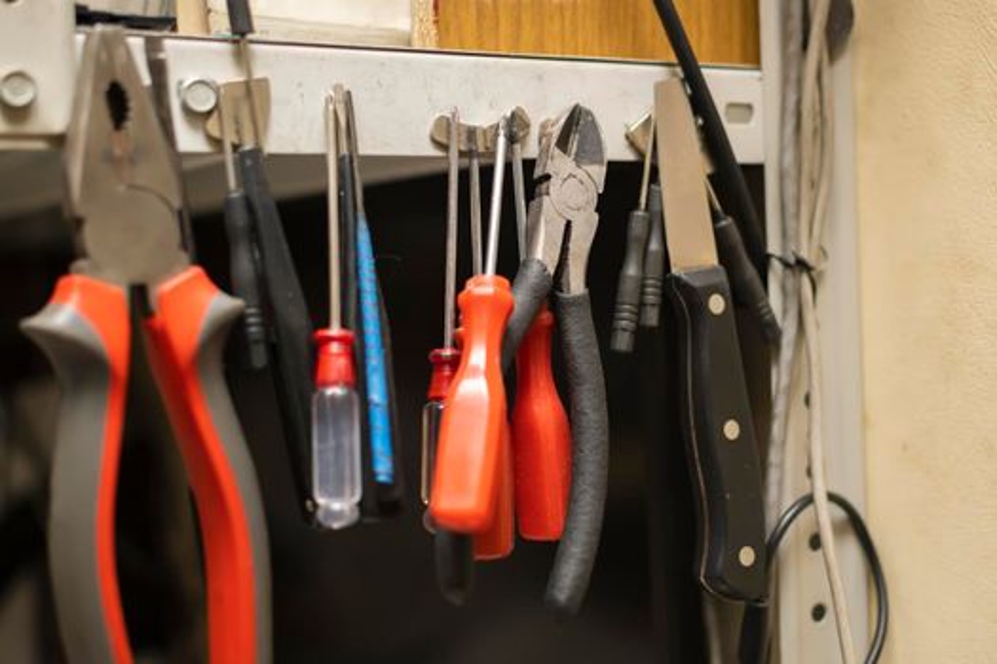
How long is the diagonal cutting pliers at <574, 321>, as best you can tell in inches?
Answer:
Approximately 7.2 inches.
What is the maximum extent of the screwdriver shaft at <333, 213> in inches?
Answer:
Around 3.3 inches, longest side.
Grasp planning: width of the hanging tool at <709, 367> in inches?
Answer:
Around 0.9 inches across.
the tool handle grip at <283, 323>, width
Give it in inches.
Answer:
I'd estimate 0.6 inches.
